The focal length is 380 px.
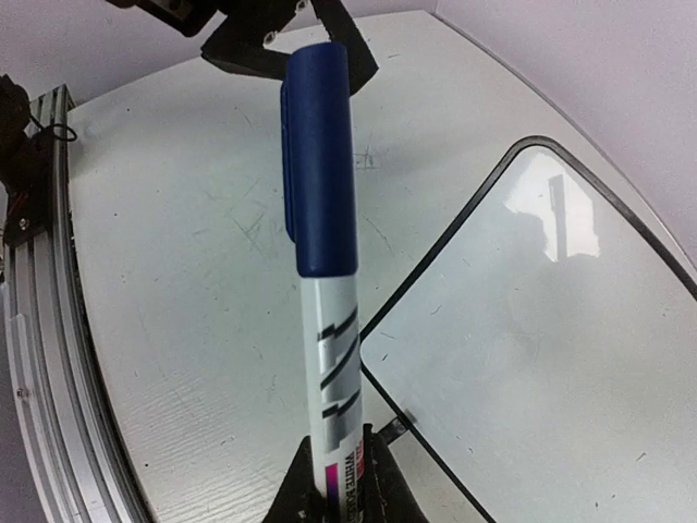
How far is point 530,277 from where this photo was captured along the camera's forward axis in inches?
7.58

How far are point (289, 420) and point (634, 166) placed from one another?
61.0 centimetres

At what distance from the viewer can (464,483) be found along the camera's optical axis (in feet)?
0.77

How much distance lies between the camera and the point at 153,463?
251 mm

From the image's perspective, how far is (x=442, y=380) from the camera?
0.786ft

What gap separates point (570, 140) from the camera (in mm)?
479

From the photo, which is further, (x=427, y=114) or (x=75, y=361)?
(x=427, y=114)

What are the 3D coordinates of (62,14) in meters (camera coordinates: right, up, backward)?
(-0.401, 0.357, -0.352)

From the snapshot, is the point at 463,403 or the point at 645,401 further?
the point at 463,403

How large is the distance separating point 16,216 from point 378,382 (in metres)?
0.44

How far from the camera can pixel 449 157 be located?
43.1 cm

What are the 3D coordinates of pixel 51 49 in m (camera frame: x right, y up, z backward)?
(-0.437, 0.322, -0.385)

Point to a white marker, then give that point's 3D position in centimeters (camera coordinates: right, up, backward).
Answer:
(332, 360), at (-0.1, -1.7, -6.3)

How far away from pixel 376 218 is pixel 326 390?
32.5cm

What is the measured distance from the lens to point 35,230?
32.9 cm

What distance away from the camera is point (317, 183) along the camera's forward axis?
6.0cm

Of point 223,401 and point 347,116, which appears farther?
point 223,401

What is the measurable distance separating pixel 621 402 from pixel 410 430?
154 millimetres
